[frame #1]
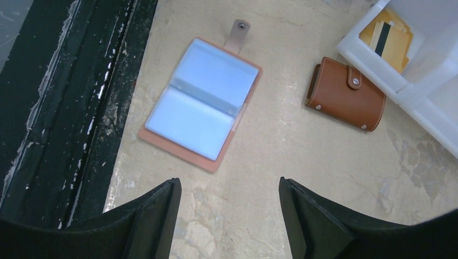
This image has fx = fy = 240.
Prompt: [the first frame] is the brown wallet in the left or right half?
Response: right

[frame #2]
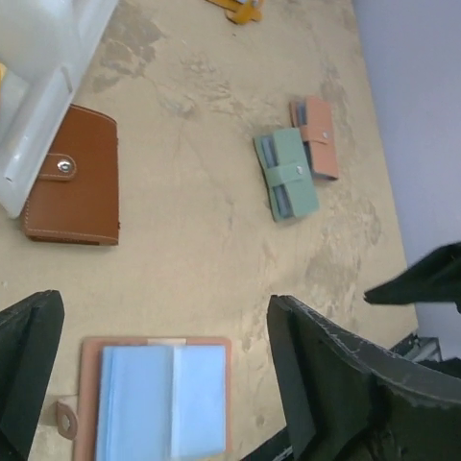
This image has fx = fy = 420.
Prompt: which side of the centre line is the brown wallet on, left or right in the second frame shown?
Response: left

